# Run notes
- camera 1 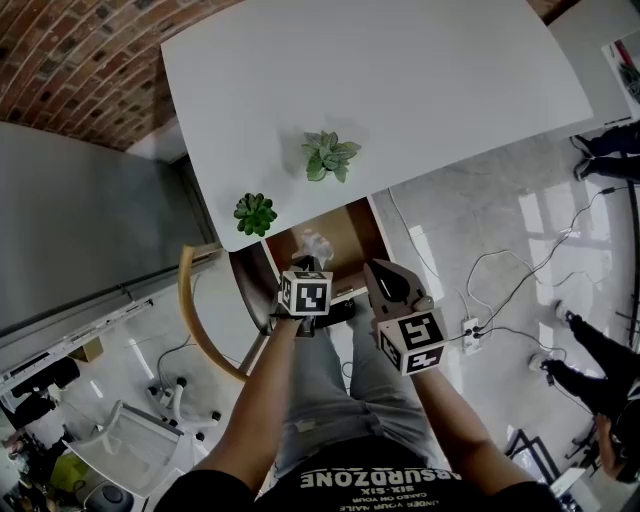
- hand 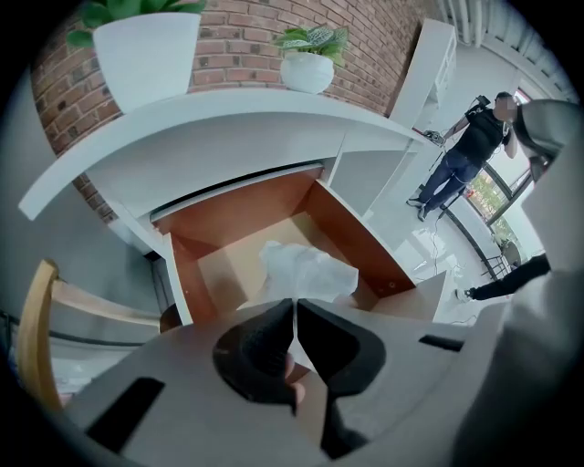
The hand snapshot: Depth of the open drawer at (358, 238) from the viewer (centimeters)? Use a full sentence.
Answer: The open drawer at (358, 238) appears at a camera distance of 24.8 cm.
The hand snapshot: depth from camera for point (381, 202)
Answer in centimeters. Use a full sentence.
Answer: Looking through the camera, point (381, 202) is about 134.3 cm away.
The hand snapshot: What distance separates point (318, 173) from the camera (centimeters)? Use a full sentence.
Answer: From where the picture was taken, point (318, 173) is about 26.7 cm away.
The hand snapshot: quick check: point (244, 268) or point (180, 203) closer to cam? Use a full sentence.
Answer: From the camera's viewpoint, the closer of point (244, 268) and point (180, 203) is point (180, 203).
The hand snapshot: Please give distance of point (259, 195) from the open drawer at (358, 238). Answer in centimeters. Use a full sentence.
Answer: distance from point (259, 195) to the open drawer at (358, 238) is roughly 19.4 cm
